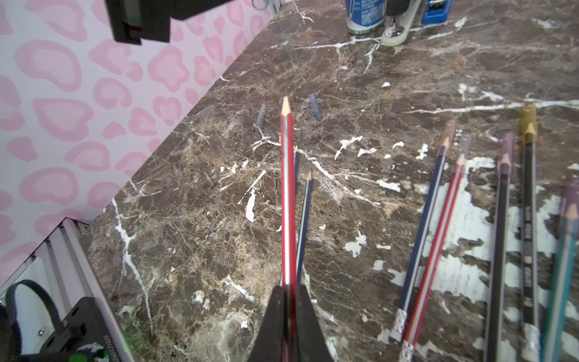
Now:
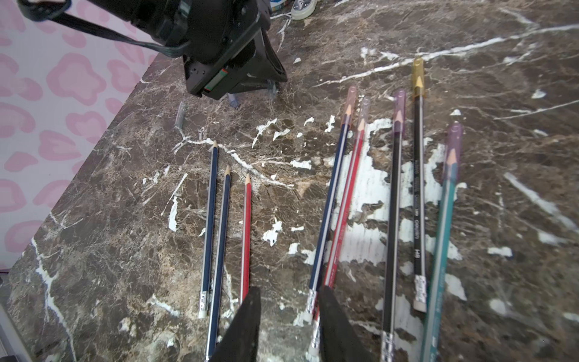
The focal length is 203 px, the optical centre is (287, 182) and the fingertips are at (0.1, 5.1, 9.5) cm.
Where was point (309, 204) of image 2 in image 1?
[397, 225]
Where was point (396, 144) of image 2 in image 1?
[503, 186]
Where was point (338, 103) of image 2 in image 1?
[432, 134]
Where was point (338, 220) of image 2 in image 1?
[433, 249]
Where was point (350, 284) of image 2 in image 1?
[443, 315]
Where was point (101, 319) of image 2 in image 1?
[175, 286]
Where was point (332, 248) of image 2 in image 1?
[425, 275]
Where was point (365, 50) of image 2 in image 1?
[463, 86]
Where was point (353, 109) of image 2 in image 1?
[450, 143]
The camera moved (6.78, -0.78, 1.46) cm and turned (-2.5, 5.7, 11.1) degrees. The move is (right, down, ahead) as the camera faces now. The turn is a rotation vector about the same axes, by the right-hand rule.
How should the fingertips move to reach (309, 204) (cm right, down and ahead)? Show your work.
Match in image 1: (397, 225)
Lens distortion: small
Corrected for the turn = (397, 225) rotated by (2.5, -5.7, -11.1) degrees = (377, 195)
Parallax in x = 377 - 309 = 68 px
Pixels from centre = 377 - 287 = 90 px
Depth = (focal length * move right - pixels from centre * move ahead) / parallax = (203 * 6.78 - 90 * 1.46) / 68 = (1376.34 - 131.4) / 68 = 1244.94 / 68 = 18.3 cm
Right of the camera = (x - centre x) * depth / focal length = (309 - 287) * 18.3 / 203 = 2.0 cm
Down from the camera = (y - centre y) * depth / focal length = (204 - 182) * 18.3 / 203 = 2.0 cm
From the fingertips = (right, down, depth) - fingertips = (2.0, 2.0, 18.3) - (0.1, 5.1, 9.5) = (1.9, -3.1, 8.8) cm
Is that point where the fingertips would close? no
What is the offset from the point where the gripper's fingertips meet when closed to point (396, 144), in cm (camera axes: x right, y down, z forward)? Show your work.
Match in image 1: (503, 186)
Lens distortion: small
Corrected for the turn = (503, 186) rotated by (2.5, -5.7, -11.1) degrees = (461, 141)
Parallax in x = 461 - 396 = 65 px
Pixels from centre = 461 - 287 = 174 px
Depth = (focal length * move right - pixels from centre * move ahead) / parallax = (203 * 6.78 - 174 * 1.46) / 65 = (1376.34 - 254.04) / 65 = 1122.3 / 65 = 17.3 cm
Right of the camera ≈ 9.3 cm
Down from the camera ≈ -3.0 cm
From the fingertips = (right, down, depth) - fingertips = (9.3, -3.0, 17.3) - (0.1, 5.1, 9.5) = (9.2, -8.1, 7.8) cm
Is that point where the fingertips would close? no
